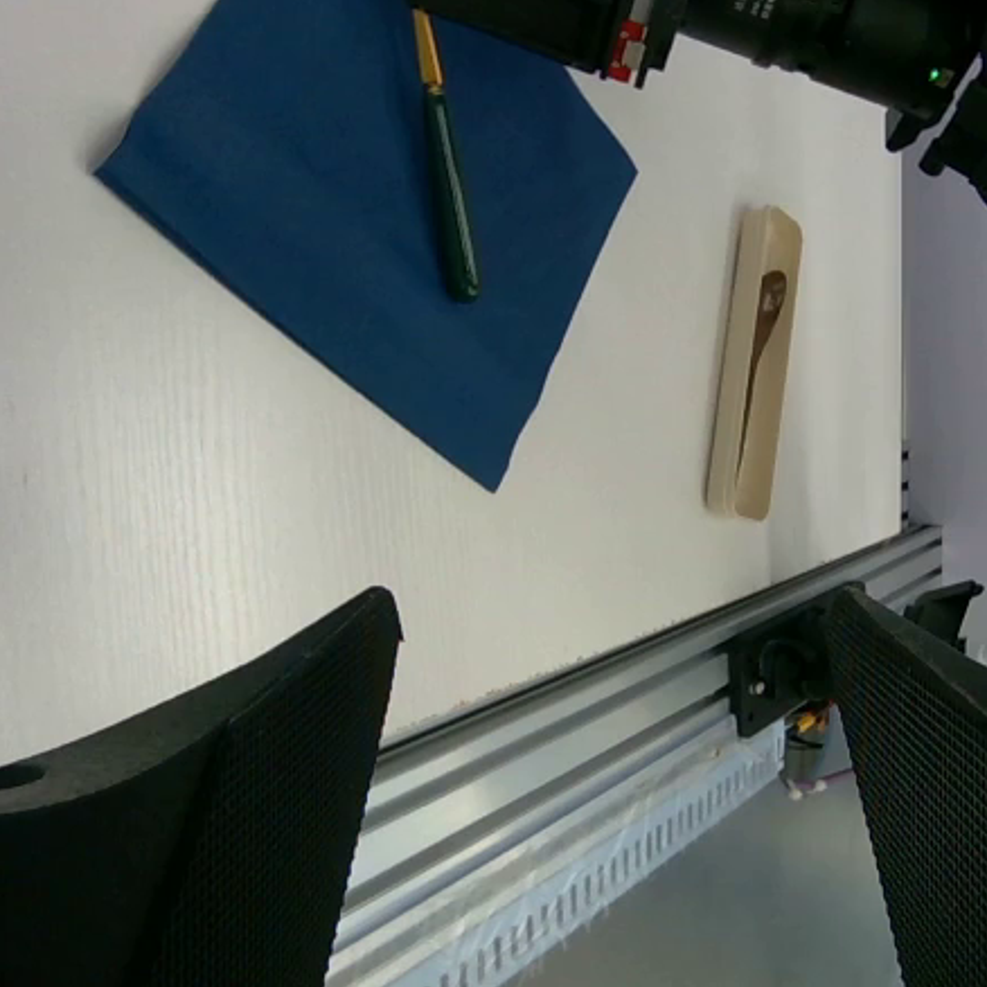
- Where should a robot be, right or left of the beige holder near 756,357, to push it away from the side edge of the picture it's nearest?
1: left
2: right
- 2
- Which way, right or left, should you tell someone standing behind the camera and facing the same way to turn so the beige holder near 756,357 is straight ahead?
1: right
2: left
- 1
